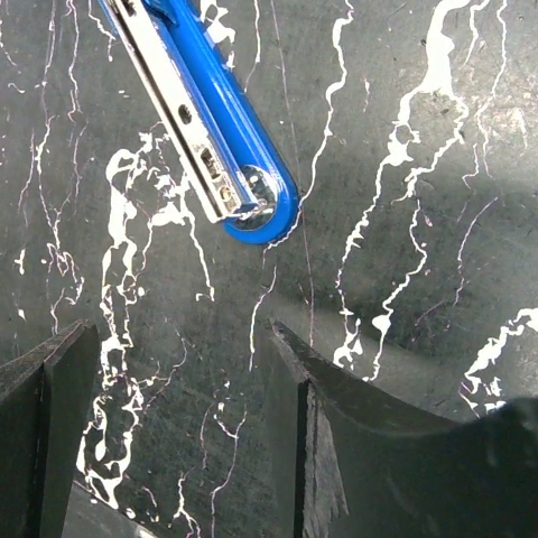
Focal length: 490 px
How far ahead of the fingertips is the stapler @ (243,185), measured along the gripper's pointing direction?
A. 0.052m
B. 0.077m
B. 0.077m
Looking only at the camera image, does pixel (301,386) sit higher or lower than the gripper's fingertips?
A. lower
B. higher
A. lower
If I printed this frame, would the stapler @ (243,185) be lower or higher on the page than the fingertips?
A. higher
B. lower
A. higher
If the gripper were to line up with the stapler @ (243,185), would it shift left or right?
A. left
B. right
B. right
